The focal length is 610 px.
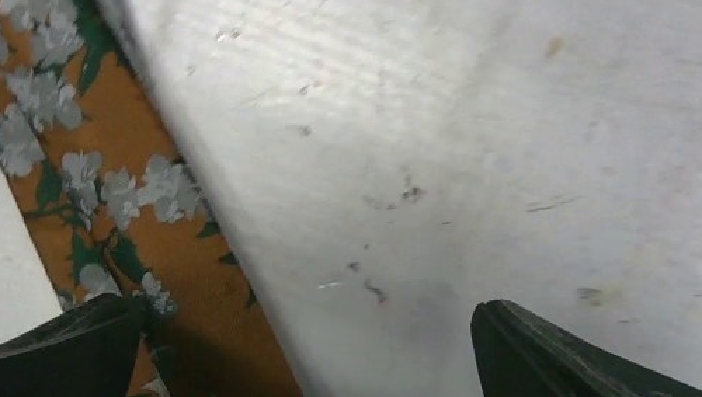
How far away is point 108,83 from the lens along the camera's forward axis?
0.155 metres

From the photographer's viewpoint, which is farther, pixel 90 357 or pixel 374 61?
pixel 374 61

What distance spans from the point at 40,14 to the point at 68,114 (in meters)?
0.027

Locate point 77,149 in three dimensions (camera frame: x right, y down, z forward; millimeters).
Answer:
(-71, -13, 155)

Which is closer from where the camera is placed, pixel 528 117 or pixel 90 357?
pixel 90 357

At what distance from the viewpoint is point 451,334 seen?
6.56 inches

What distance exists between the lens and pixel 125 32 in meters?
0.168

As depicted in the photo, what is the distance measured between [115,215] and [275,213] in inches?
1.67

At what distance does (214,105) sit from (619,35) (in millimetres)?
107

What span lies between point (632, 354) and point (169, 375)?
12.4cm

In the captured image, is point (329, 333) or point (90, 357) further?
point (329, 333)

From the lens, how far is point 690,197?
0.531 feet

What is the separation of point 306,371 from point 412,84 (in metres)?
0.084

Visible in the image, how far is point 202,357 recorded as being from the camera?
15.7cm

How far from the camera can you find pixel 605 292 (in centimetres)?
16.4

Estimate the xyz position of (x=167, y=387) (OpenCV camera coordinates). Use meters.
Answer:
(-0.050, 0.052, 0.160)

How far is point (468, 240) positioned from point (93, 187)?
10.0 cm

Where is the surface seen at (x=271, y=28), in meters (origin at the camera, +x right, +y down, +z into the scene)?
(-0.022, -0.046, 0.166)

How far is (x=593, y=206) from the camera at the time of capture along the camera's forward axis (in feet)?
0.536

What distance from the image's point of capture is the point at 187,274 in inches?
6.09

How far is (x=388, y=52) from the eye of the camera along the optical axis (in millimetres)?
165
